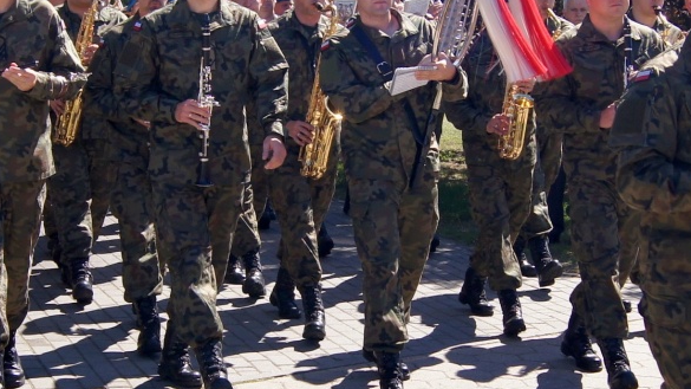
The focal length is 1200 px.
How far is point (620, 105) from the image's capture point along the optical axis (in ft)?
14.8

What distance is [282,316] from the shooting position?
8.48m

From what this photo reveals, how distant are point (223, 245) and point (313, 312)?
45.6 inches

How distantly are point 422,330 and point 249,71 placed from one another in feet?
7.69

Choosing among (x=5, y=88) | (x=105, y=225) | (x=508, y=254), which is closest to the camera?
(x=5, y=88)

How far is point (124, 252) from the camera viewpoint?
7.71m

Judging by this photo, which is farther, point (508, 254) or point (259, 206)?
point (259, 206)

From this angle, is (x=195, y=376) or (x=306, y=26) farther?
(x=306, y=26)

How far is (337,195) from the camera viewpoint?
14.3 metres

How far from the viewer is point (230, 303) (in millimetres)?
8913

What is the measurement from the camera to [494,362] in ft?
24.2

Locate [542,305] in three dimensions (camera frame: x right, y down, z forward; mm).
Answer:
(1449, 816, 8816)

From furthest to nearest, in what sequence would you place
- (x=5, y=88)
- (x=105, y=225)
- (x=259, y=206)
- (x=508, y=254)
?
(x=105, y=225) → (x=259, y=206) → (x=508, y=254) → (x=5, y=88)

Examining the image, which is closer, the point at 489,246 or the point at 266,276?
the point at 489,246

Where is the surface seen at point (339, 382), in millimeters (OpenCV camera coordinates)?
(-32, 1077, 6963)

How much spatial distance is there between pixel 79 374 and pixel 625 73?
144 inches

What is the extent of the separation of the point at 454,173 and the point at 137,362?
30.9ft

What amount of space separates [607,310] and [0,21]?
3686mm

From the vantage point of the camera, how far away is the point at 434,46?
6.55m

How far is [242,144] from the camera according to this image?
6.77m

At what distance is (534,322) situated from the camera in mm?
8317

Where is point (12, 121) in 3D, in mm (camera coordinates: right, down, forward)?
(-1778, -393, 6515)

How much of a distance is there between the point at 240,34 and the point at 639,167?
3.01m
